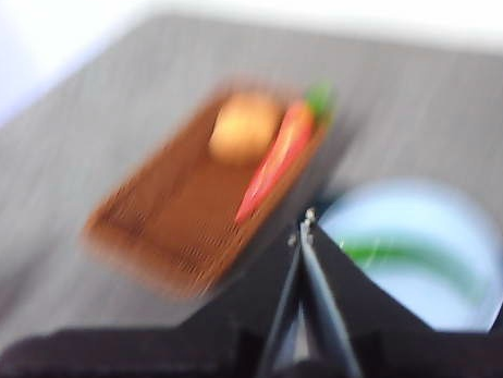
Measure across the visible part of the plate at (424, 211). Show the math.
True span ≈ 21.0 cm
Opposite edges: (356, 188), (501, 304)
Span in pixels = √((501 − 356)² + (304 − 188)²) = 186 px
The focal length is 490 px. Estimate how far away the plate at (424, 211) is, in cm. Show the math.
Distance from the camera = focal length × true span / span in pixels = 490 × 21.0 / 186 = 55.3 cm
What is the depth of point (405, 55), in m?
0.79
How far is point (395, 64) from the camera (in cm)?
78.0
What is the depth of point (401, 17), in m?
0.82
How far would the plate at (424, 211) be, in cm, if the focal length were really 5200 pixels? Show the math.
Distance from the camera = focal length × true span / span in pixels = 5200 × 21.0 / 186 = 587.1 cm
